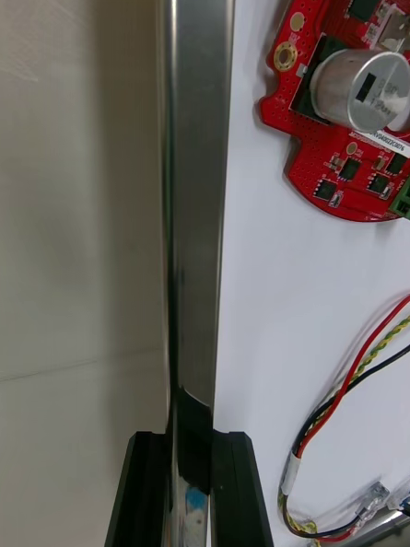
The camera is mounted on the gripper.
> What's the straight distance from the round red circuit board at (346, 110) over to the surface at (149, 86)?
2.2 inches
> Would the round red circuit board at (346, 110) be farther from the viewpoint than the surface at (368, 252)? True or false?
false
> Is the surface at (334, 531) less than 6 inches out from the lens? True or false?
false
